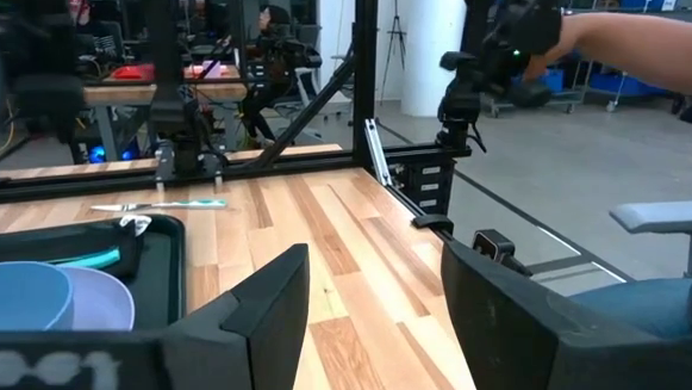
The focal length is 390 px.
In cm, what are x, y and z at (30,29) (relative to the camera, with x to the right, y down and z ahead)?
(-32.4, -17.0, 38.9)

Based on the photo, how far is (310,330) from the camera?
0.403 metres

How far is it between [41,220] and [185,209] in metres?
0.216

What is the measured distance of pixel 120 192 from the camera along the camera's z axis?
2.309 feet

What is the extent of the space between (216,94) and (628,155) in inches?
158.29

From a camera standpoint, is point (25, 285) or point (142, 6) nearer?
point (25, 285)

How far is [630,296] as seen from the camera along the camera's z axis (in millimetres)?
766

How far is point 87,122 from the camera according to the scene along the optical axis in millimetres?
2383

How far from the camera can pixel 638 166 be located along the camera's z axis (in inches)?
140.80

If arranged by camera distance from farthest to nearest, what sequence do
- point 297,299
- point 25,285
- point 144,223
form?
point 144,223
point 25,285
point 297,299

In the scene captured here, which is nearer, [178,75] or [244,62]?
[178,75]

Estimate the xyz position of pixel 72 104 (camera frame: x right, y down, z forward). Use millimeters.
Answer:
(-294, -97, 407)

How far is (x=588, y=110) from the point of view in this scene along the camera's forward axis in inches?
222.84

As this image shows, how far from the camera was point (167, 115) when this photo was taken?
672 mm

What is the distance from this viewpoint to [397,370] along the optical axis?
0.359 metres

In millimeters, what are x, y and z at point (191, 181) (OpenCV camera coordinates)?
(-300, -25, 744)

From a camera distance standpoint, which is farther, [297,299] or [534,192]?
[534,192]

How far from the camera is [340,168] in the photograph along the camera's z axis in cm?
84.7

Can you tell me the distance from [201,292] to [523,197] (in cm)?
284.7

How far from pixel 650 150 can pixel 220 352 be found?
16.814 feet

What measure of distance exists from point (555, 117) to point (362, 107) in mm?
5298

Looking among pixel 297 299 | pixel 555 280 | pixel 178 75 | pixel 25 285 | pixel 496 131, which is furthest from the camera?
pixel 496 131

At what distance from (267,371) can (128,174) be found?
31.51 inches
